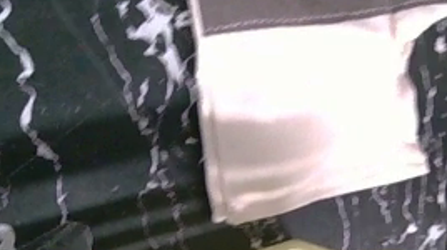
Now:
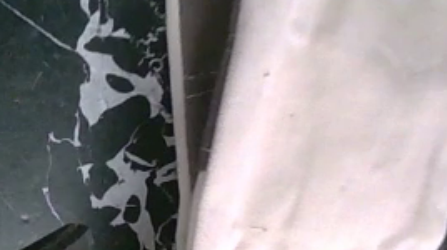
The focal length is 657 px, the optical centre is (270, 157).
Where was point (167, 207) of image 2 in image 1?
[188, 47]
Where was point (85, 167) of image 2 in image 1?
[122, 5]
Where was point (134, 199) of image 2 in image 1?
[160, 36]
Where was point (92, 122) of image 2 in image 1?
out of view
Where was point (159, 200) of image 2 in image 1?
[180, 40]
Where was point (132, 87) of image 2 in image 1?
out of view
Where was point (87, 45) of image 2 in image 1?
out of view
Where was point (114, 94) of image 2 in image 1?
out of view
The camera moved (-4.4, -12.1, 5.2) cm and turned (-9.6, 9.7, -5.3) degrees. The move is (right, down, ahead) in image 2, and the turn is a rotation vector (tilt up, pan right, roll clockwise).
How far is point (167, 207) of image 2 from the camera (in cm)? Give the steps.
Same point in image 1: (188, 47)
Lens distortion: small
Without the rotation = (188, 47) rotated by (9.6, -9.7, 5.3) degrees = (82, -90)
Shift in y = -90 − 207 = -297 px
Pixels from centre = -90 − 157 = -247 px
Depth = (focal length × move down − pixels from centre × move ahead) ÷ shift = (657 × (-12.1) − (-247) × 5.2) ÷ (-297) = (-7949.7 − (-1284.4)) ÷ (-297) = -6665.3 ÷ (-297) = 22.4 cm
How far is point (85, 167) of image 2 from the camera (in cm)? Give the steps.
Same point in image 1: (122, 5)
Lens distortion: small
Without the rotation = (122, 5) rotated by (9.6, -9.7, 5.3) degrees = (9, -150)
Shift in y = -150 − 167 = -317 px
Pixels from centre = -150 − 157 = -307 px
Depth = (focal length × move down − pixels from centre × move ahead) ÷ shift = (657 × (-12.1) − (-307) × 5.2) ÷ (-317) = (-7949.7 − (-1596.4)) ÷ (-317) = -6353.3 ÷ (-317) = 20.0 cm
